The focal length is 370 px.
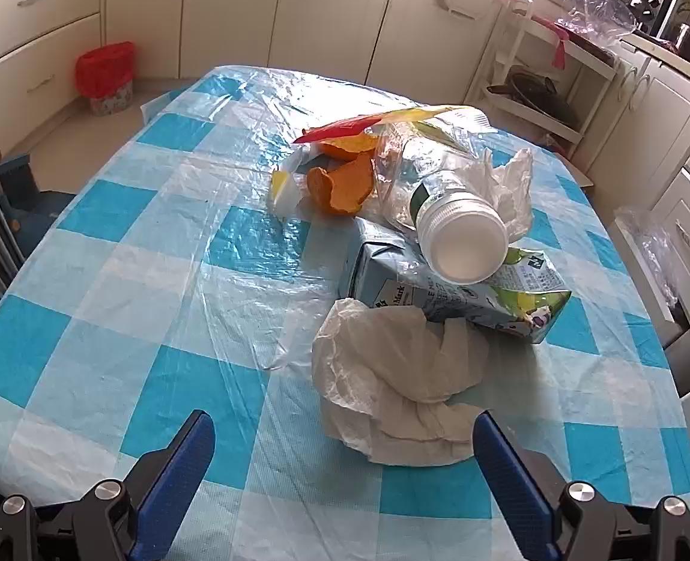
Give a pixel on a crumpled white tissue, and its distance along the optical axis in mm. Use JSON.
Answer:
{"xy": [399, 382], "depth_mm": 158}

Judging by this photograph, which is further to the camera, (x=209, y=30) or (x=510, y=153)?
(x=209, y=30)

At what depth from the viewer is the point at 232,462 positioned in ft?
0.435

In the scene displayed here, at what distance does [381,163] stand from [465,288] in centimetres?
12.4

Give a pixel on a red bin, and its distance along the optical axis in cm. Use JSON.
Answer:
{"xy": [107, 78], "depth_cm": 99.4}

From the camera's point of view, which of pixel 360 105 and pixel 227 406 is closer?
pixel 227 406

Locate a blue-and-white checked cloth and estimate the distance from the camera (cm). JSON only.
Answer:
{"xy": [116, 286], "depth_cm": 17.5}

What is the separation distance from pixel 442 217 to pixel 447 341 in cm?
5.8

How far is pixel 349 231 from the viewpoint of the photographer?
245mm

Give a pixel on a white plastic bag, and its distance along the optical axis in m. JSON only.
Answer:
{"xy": [516, 184], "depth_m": 0.179}

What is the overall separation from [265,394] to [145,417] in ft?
0.183

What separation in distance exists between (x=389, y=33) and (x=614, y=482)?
134.0 centimetres

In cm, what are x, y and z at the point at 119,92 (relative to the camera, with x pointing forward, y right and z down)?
(107.0, -83.0, -72.7)

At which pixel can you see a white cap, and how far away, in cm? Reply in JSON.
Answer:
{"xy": [459, 232], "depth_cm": 15.4}

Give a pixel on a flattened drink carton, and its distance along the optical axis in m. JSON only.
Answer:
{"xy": [471, 298], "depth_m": 0.166}

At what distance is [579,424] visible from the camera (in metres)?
0.177

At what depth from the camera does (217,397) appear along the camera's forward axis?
0.151 meters

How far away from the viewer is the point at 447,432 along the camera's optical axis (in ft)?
0.514

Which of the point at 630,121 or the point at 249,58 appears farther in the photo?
the point at 249,58

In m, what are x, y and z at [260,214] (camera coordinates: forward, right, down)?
(0.238, -0.055, -0.044)

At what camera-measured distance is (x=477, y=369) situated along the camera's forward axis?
18.5cm

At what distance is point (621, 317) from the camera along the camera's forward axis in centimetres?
25.6

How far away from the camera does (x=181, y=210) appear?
0.224m
